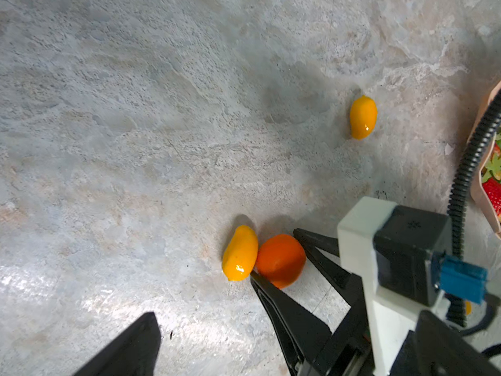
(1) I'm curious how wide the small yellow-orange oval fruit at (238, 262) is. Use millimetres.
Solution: around 24 millimetres
